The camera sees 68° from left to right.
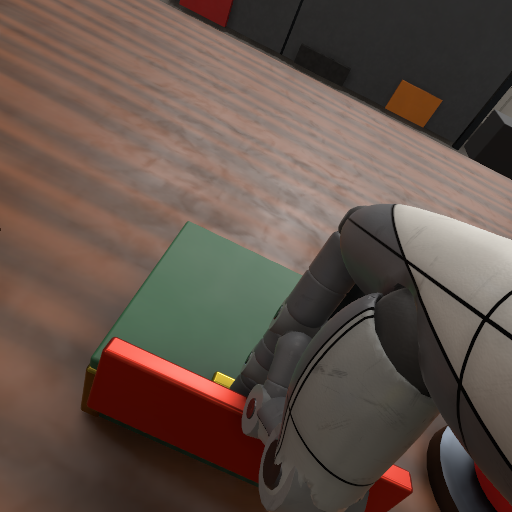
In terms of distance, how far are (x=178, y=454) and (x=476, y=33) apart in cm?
432.4

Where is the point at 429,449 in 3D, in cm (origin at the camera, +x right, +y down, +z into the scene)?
(12.9, 14.4, 28.4)

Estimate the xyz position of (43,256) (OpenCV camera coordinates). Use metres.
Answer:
(-0.156, 0.000, 0.280)

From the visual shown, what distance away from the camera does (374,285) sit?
10.1 centimetres

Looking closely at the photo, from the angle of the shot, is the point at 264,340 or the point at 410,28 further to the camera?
the point at 410,28

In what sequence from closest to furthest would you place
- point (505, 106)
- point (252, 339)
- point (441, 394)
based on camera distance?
1. point (441, 394)
2. point (252, 339)
3. point (505, 106)

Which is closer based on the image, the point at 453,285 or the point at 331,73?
the point at 453,285

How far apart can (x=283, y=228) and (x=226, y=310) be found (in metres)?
0.20

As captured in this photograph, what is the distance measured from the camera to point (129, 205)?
0.35 meters

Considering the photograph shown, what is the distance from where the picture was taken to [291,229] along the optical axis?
41.7cm

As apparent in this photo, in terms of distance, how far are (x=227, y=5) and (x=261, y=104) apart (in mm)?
3796

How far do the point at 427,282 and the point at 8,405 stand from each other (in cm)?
22.7

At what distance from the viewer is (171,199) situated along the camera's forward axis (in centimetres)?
37.8

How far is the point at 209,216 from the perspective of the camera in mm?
381

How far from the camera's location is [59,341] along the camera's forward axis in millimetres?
242

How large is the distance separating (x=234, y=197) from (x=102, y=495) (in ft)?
0.97

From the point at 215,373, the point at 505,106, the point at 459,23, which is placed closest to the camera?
the point at 215,373

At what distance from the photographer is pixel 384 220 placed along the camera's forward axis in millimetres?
110

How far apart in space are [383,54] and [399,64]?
18.4 cm

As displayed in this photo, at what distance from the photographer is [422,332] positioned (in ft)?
0.24

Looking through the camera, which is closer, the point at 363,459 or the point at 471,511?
the point at 363,459

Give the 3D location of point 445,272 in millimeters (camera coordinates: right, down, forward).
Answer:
(38, 3, 76)

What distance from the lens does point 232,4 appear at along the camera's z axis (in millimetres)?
3750
